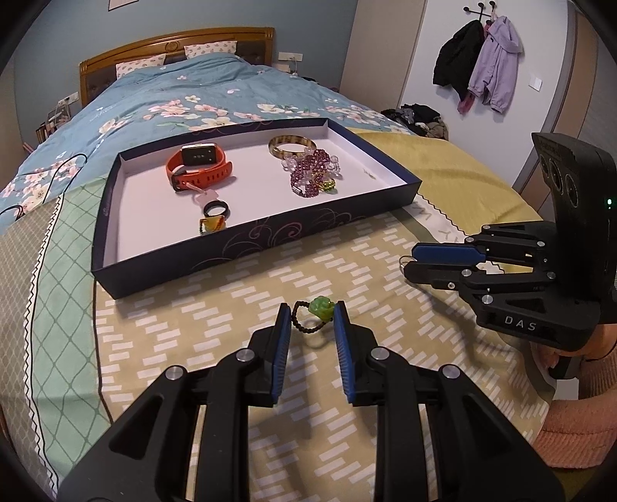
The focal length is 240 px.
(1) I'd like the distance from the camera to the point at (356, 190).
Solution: Depth: 24.6 cm.
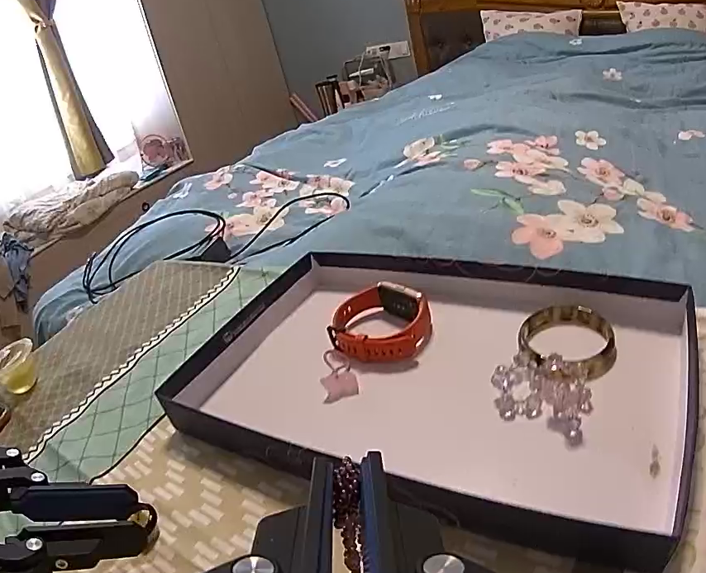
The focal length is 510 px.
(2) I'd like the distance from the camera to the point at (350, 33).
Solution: Depth: 254.9 cm.
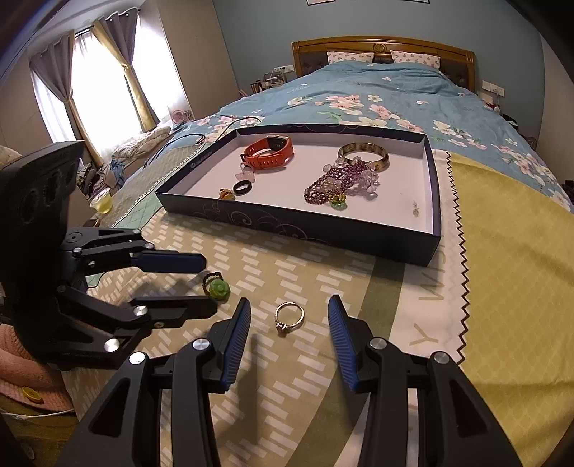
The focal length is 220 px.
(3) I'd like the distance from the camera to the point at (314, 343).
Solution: Depth: 12.1 cm.
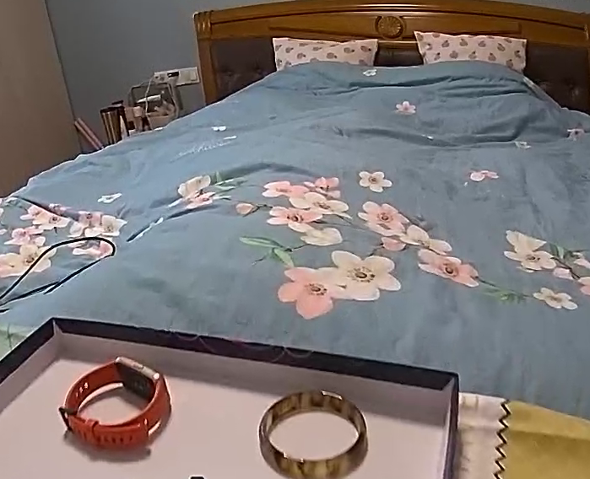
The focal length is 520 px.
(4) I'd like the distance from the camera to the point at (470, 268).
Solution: Depth: 66.5 cm.
